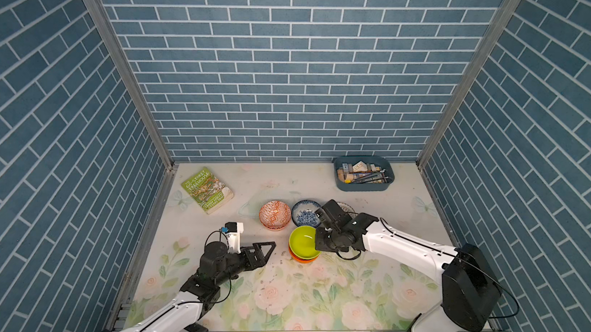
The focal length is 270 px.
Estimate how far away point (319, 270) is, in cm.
90.8
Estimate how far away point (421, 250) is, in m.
0.508
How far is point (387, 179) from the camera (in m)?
1.144
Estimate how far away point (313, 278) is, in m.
0.891
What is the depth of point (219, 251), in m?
0.653
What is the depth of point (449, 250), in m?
0.487
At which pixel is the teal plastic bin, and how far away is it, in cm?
(351, 173), 114.8 cm
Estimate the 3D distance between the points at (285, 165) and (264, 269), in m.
0.504
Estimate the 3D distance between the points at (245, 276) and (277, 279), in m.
0.106
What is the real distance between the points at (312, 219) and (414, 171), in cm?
57.9
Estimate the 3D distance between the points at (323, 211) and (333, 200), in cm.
4.0
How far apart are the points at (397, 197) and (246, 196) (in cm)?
63.2
